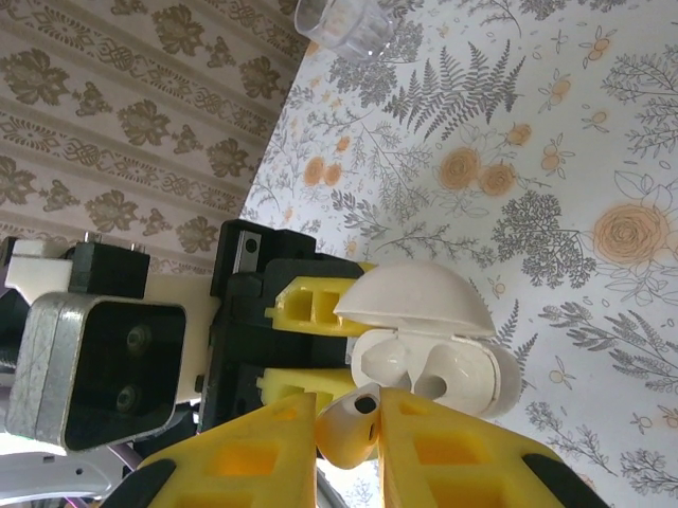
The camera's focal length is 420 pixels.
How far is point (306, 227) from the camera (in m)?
0.518
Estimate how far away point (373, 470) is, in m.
0.365
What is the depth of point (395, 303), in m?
0.108
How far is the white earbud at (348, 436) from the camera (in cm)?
8.5
